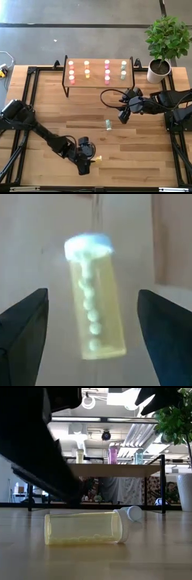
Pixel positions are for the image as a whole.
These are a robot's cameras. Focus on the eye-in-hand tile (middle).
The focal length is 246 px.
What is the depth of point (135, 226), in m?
0.174
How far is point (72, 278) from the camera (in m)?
0.151
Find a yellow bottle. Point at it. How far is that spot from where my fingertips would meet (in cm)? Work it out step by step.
Where the fingertips would meet: at (98, 301), depth: about 11.0 cm
Yellow bottle: at (96, 301), depth: about 14.3 cm
Ahead = object depth - fingertip depth = 14.3 - 11.0 = 3.3 cm
Right of the fingertips: about 0.2 cm
Down from the fingertips: about 0.5 cm
Straight-line distance = sqrt(ahead^2 + right^2 + down^2) = sqrt(3.3^2 + 0.2^2 + 0.5^2) = 3.3 cm
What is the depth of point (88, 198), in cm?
17.6
